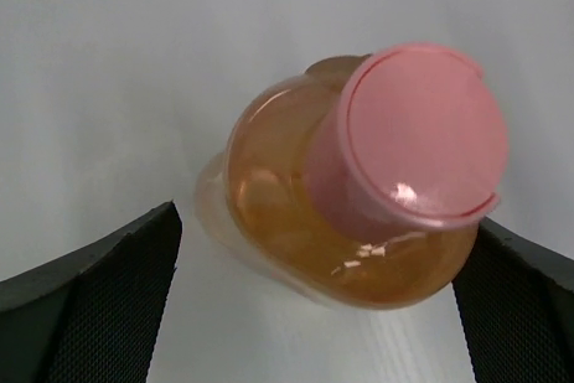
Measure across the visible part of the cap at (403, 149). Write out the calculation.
Actual size: about 3.2 cm
Edge pixels: (386, 50), (418, 229)
Size in the image = sqrt((418 - 386)^2 + (229 - 50)^2) = 182 px
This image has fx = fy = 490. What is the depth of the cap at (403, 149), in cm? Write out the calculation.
Distance = focal length * actual size / size in the image = 490 * 3.2 / 182 = 8.6 cm
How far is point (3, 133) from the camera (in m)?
0.256
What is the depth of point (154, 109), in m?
0.275
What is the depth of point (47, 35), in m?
0.274
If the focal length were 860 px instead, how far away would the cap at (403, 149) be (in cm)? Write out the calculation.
Distance = focal length * actual size / size in the image = 860 * 3.2 / 182 = 15.1 cm
